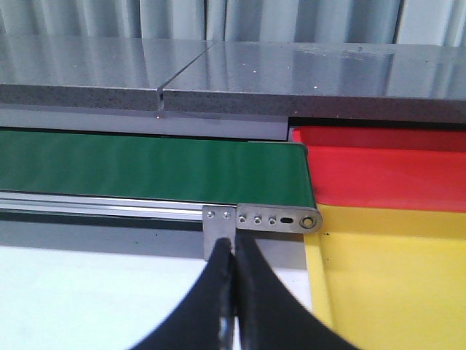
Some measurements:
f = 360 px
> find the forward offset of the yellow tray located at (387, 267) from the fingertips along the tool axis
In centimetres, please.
20.6 cm.
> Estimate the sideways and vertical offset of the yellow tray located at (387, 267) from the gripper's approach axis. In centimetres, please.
Right by 15.2 cm, down by 15.1 cm.
